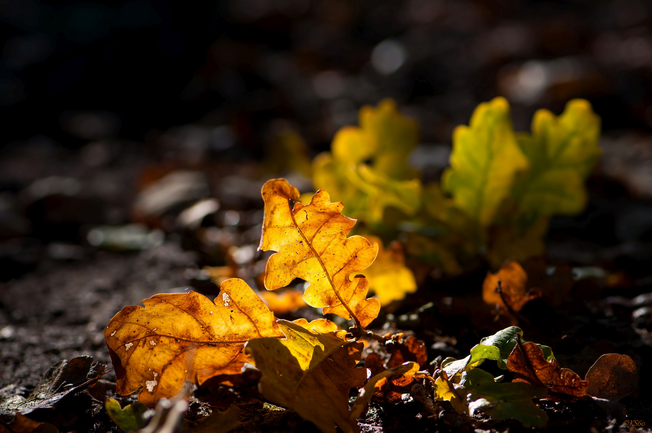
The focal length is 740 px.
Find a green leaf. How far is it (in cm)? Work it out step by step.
Position in the image: (484, 161)
Edge pixels: (473, 217), (495, 98)
Size in the image = √((495 - 473)² + (217 - 98)²) = 121 px
Real size ≈ 6.5 cm
Depth = focal length × real size / size in the image = 740 × 6.5 / 121 = 39.8 cm
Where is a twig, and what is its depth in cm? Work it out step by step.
Position in the image: (509, 306)
Edge pixels: (495, 286), (528, 324)
Size in the image = √((528 - 495)² + (324 - 286)²) = 50 px
Real size ≈ 2.4 cm
Depth = focal length × real size / size in the image = 740 × 2.4 / 50 = 35.5 cm
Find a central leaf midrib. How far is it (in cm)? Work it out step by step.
Position in the image: (322, 265)
Edge pixels: (287, 201), (357, 324)
Size in the image = √((357 - 287)² + (324 - 201)²) = 142 px
Real size ≈ 6.0 cm
Depth = focal length × real size / size in the image = 740 × 6.0 / 142 = 31.3 cm
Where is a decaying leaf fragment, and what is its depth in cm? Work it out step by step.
Position in the image: (185, 338)
Edge pixels: (113, 363), (268, 310)
Size in the image = √((268 - 113)² + (363 - 310)²) = 164 px
Real size ≈ 6.7 cm
Depth = focal length × real size / size in the image = 740 × 6.7 / 164 = 30.2 cm
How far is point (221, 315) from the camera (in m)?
0.30
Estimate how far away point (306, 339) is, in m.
0.29
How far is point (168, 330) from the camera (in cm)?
29.9
